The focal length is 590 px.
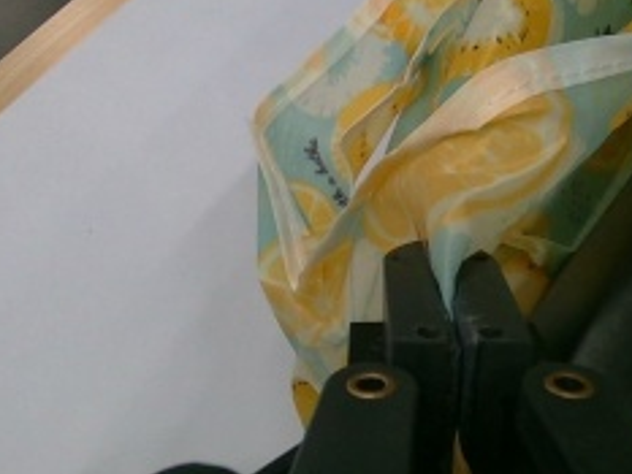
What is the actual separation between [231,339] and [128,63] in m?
0.193

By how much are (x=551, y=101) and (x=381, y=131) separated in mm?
64

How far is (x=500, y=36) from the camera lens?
17.2 cm

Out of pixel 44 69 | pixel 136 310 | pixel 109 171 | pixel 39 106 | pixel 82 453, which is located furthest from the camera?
pixel 44 69

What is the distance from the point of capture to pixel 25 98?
0.352 m

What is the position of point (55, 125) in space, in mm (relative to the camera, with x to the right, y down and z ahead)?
(-138, -59, 332)

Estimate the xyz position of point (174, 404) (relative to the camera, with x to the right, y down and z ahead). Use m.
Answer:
(-0.052, 0.063, 0.222)

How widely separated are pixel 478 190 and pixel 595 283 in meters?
0.062

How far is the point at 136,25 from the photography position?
36.6 cm

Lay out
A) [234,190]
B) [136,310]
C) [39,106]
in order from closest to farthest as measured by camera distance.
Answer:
[136,310] < [234,190] < [39,106]

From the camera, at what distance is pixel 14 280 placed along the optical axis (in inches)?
10.90

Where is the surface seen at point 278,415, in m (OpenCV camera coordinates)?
(-0.013, 0.064, 0.209)

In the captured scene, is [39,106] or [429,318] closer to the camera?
[429,318]

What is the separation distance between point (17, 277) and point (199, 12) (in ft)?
0.597

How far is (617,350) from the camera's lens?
13.1 centimetres

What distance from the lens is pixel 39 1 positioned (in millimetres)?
1598

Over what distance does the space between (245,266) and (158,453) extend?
0.078 meters

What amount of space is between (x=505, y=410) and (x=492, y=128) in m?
0.061

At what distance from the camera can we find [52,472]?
0.220 metres

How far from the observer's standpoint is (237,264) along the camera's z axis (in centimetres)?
25.0

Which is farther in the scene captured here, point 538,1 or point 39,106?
point 39,106

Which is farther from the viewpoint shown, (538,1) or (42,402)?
(42,402)

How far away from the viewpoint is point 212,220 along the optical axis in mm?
266
